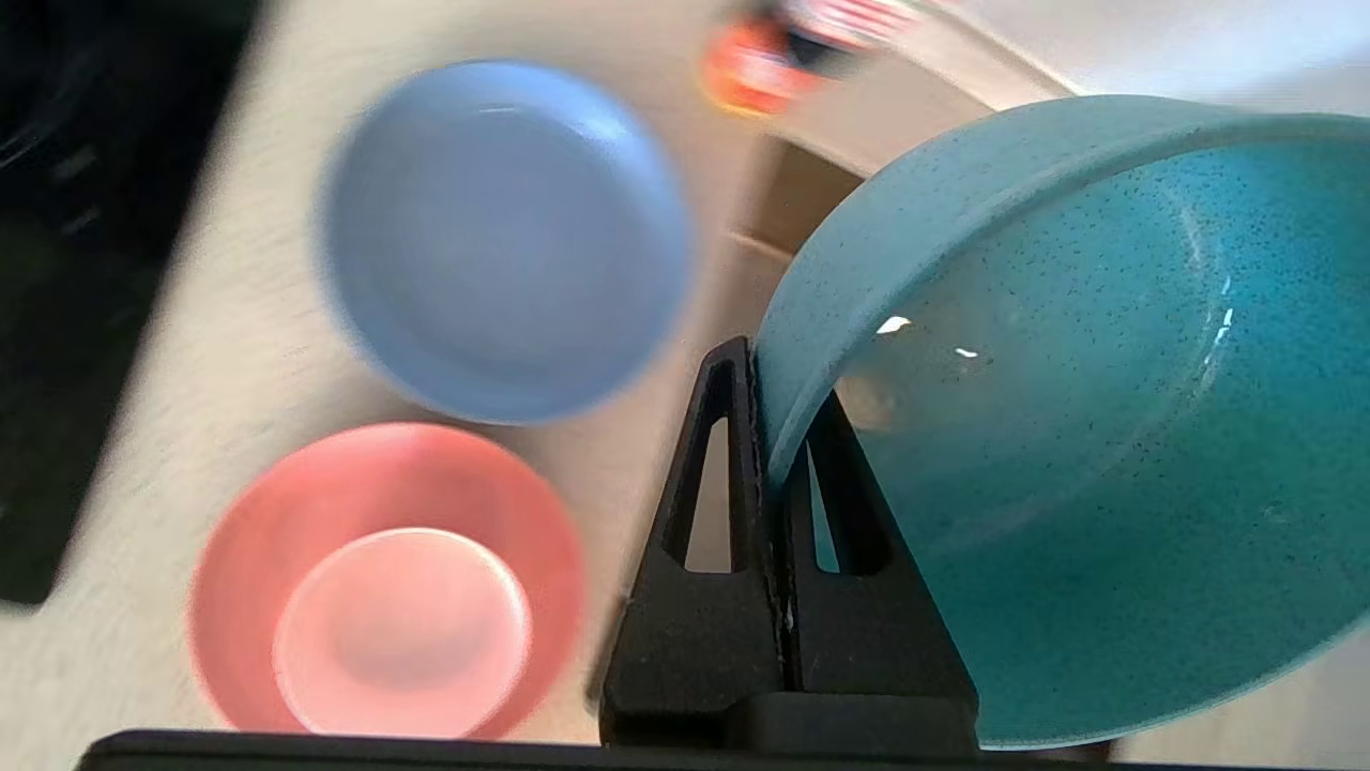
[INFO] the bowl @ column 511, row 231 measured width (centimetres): 20.0
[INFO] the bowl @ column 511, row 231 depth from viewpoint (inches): 15.9
